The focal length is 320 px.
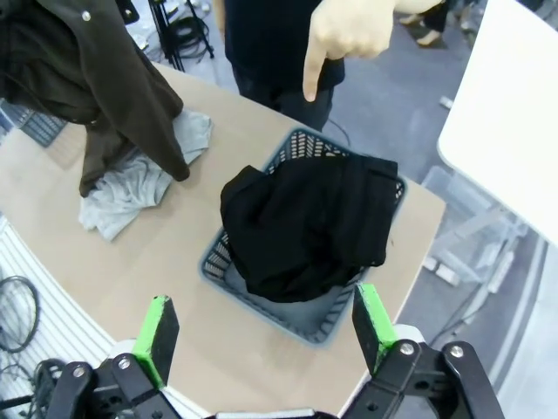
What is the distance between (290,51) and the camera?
65.5 cm

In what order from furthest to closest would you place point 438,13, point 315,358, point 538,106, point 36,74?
point 438,13
point 538,106
point 315,358
point 36,74

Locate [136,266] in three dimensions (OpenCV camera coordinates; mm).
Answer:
(-284, 98, 588)

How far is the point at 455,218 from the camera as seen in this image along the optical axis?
151.1 centimetres

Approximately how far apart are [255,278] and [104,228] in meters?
0.383

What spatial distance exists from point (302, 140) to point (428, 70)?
1.841m

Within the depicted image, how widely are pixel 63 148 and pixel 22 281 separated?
0.424m

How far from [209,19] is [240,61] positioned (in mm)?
1759

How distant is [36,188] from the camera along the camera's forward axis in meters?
0.660

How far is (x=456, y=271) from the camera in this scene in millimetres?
1400

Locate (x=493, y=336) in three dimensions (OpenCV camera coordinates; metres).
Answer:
(1.122, 0.620, 1.306)

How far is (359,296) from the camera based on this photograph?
0.126 m

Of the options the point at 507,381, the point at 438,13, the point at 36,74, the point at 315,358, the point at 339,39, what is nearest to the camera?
the point at 339,39

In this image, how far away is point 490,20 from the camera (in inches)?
32.93

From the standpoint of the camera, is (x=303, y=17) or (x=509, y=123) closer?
(x=303, y=17)

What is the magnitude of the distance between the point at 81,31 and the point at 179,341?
0.528 m

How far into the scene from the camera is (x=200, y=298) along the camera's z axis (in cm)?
56.6

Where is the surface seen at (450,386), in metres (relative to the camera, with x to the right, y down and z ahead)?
(0.055, 0.054, 0.081)

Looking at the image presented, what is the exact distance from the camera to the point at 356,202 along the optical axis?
44.2cm

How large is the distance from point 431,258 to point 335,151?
116.4 centimetres

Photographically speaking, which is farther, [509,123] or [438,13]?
[438,13]

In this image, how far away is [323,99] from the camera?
83.6 cm

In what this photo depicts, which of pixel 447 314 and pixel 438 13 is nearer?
pixel 447 314
